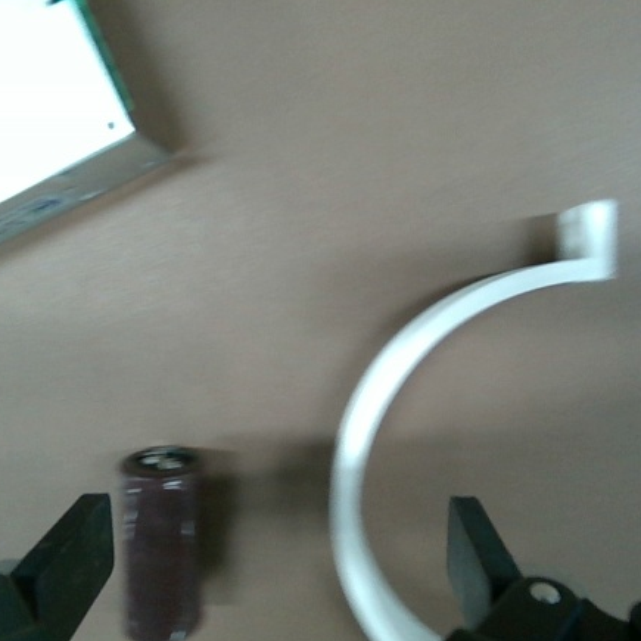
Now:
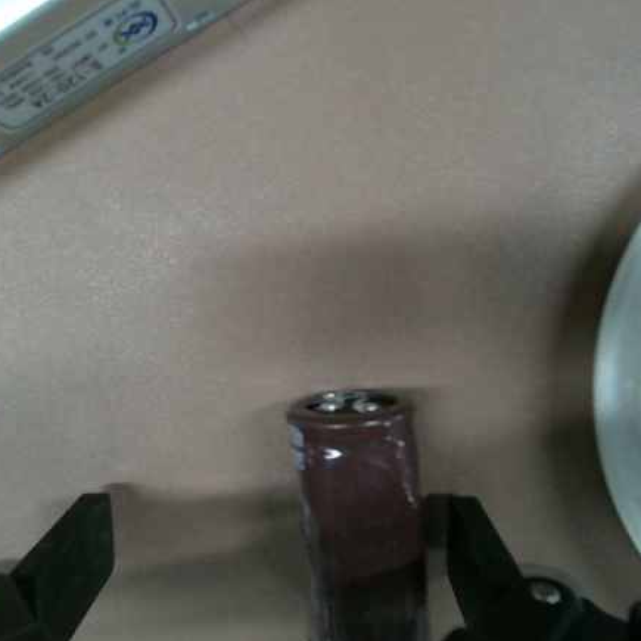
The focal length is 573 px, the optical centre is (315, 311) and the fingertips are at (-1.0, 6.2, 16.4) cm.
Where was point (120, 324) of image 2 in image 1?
[22, 390]
